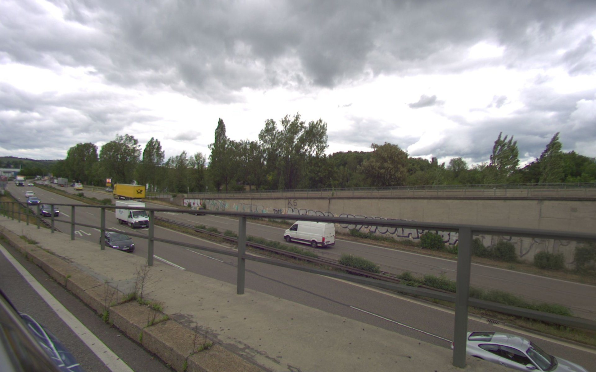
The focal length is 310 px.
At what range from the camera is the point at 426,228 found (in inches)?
1283

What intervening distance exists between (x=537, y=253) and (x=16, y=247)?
3383 cm

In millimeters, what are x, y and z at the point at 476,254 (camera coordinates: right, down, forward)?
(17129, 6310, 29009)

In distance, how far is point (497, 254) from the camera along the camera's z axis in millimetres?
28372

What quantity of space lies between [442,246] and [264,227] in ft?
77.4

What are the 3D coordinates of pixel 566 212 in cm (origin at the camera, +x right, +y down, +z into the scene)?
(2232, 219, 2526)

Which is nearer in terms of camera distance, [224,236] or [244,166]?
[224,236]

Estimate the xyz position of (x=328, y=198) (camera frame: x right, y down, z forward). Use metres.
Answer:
(4.67, 1.79, 40.84)

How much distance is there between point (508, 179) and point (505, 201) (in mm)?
17666

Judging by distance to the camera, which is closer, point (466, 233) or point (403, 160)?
point (466, 233)

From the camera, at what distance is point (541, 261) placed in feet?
86.2

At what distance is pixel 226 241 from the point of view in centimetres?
3196

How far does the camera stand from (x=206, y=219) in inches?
2038

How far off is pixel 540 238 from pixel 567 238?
5.58 ft

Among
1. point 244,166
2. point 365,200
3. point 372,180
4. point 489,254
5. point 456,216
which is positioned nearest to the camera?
point 489,254

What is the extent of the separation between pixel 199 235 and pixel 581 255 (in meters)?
35.0

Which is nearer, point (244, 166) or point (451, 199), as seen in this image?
point (451, 199)

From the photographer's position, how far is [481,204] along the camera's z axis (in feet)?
96.2

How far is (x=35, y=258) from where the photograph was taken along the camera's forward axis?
6.43m

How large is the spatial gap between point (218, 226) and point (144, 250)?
16610 millimetres

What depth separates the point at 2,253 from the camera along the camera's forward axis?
26.1 ft

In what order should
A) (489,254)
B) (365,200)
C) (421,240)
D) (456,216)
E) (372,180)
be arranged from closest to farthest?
(489,254) < (456,216) < (421,240) < (365,200) < (372,180)

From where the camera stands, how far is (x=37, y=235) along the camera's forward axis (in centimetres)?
1024
